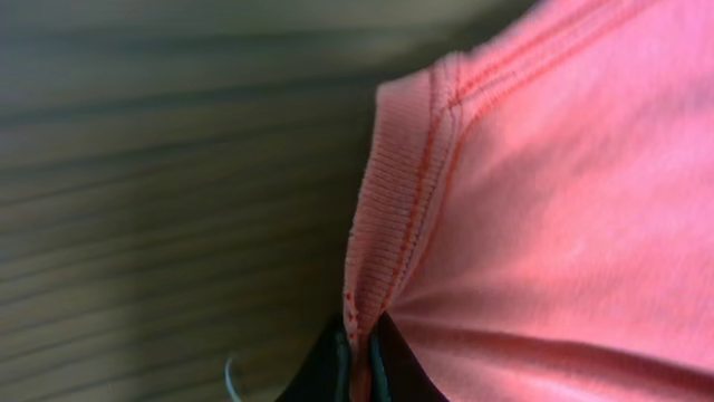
What depth does the camera see the spot at (181,240) at? Use centimeters. Reply in plain English. Roughly 9.6 cm.
Tell me which of the spot at (269,284) and the spot at (691,277) sits nearer to the lens. Reply in plain English. The spot at (269,284) is closest.
Find the distance between the spot at (576,97) and the camera. Use centimeters. Reply in plain English. It's roughly 10.8 cm from the lens.
